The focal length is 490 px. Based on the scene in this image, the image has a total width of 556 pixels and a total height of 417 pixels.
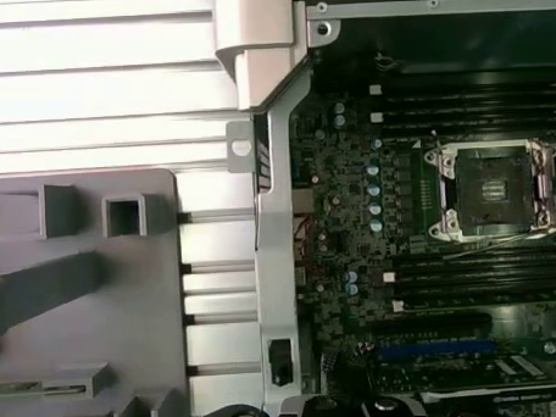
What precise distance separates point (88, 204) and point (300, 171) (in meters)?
0.167

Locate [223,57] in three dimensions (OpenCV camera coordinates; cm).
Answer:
(-2.5, -7.1, 22.6)

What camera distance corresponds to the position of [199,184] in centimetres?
38.5

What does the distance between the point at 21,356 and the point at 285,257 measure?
28.4cm

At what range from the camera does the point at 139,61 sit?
0.386 metres

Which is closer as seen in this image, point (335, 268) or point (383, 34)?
point (383, 34)

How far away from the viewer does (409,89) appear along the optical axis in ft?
1.157

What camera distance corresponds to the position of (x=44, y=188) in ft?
1.141

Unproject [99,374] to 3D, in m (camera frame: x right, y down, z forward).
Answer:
(-0.132, 0.123, 0.375)

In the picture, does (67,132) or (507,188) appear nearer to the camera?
(507,188)

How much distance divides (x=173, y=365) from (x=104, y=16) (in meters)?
0.279

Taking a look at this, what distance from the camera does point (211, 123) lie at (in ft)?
1.258

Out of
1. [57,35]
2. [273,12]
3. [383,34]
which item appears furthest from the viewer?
[57,35]

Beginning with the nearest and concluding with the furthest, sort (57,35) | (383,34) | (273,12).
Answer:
(273,12), (383,34), (57,35)

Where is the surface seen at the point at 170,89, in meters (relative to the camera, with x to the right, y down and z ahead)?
(-0.085, -0.094, 0.385)

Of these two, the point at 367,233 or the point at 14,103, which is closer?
the point at 367,233

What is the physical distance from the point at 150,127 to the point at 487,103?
0.855ft

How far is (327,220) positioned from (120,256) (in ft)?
0.533

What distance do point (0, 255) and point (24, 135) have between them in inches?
3.72

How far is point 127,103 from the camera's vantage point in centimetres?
38.7

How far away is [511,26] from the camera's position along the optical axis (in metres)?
0.238

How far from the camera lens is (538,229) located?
0.349m

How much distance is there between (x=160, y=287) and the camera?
384 millimetres
